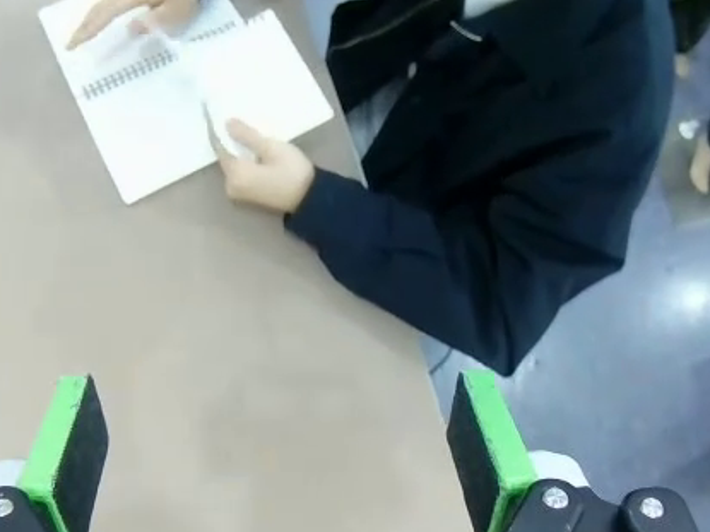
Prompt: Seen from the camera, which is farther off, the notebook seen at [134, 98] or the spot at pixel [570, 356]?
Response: The spot at pixel [570, 356].

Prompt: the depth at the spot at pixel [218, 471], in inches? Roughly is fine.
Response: 22 inches.

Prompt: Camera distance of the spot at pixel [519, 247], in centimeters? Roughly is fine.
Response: 56 centimeters.

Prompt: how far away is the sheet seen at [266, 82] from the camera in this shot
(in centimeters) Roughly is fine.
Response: 66 centimeters.

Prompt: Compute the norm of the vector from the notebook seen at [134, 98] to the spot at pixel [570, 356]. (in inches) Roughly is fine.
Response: 54 inches.

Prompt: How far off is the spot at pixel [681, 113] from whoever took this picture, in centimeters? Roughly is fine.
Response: 193 centimeters.

